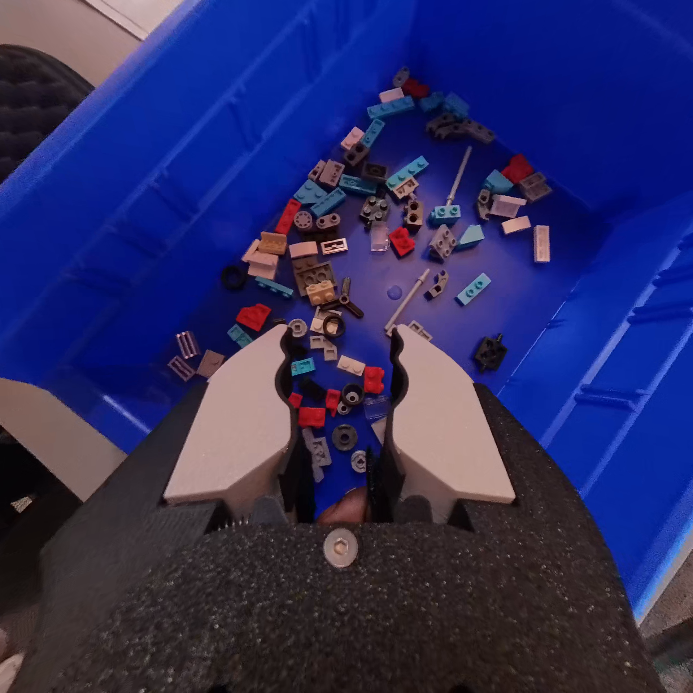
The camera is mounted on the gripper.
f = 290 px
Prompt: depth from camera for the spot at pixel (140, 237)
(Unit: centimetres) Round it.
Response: Approximately 12 cm.

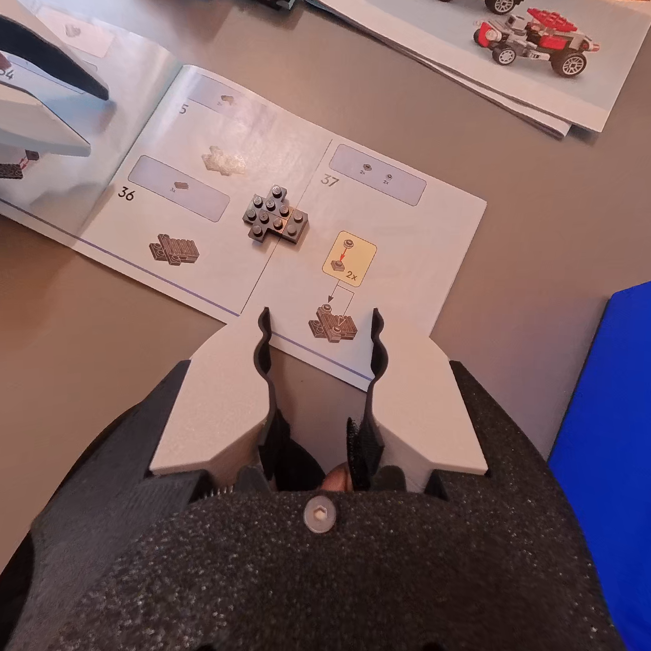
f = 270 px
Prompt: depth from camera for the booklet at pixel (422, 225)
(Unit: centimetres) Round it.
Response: Approximately 15 cm.

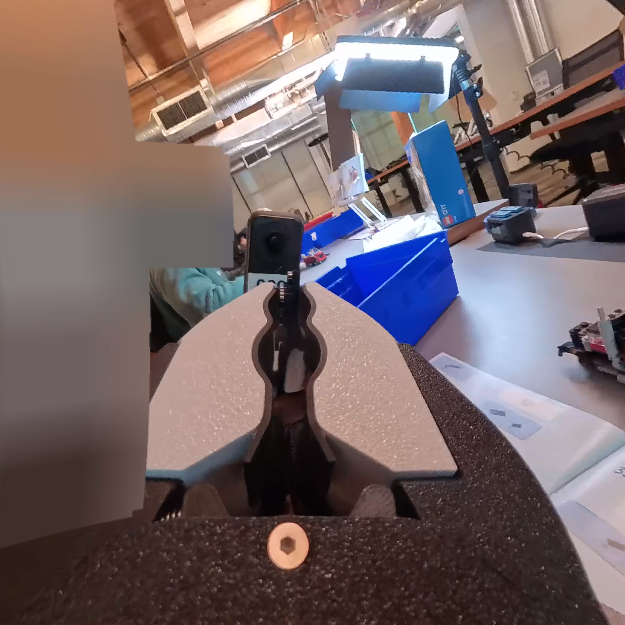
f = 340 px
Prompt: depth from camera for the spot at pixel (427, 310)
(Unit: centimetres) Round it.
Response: Approximately 48 cm.

